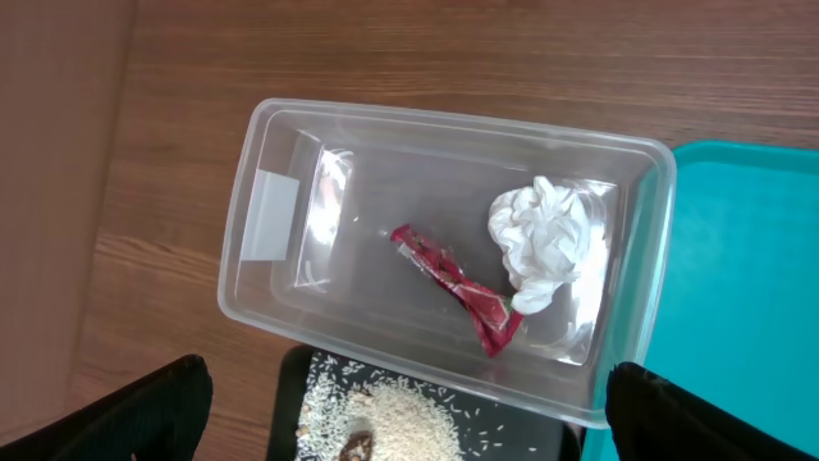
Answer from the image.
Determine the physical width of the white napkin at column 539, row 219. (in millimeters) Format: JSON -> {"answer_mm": 69}
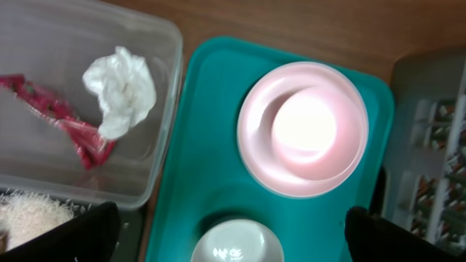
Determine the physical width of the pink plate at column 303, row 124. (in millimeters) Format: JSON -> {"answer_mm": 186}
